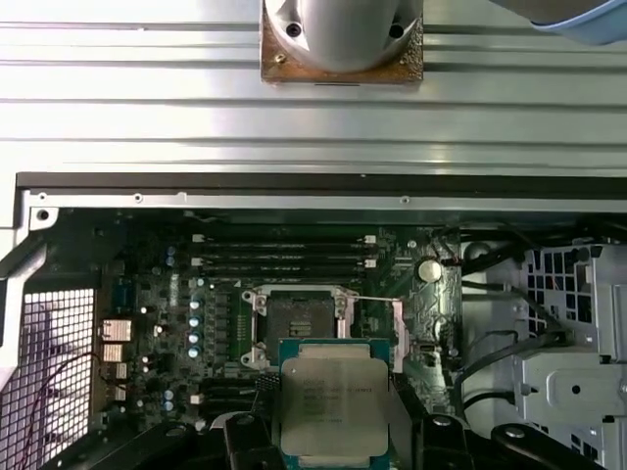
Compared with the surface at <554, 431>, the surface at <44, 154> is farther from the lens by 0.067 m.
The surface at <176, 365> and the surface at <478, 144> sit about 0.349 m from each other.
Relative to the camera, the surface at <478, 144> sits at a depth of 0.377 m.
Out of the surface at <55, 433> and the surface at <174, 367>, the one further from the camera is the surface at <174, 367>.
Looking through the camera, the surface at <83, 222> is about 0.244 m away.
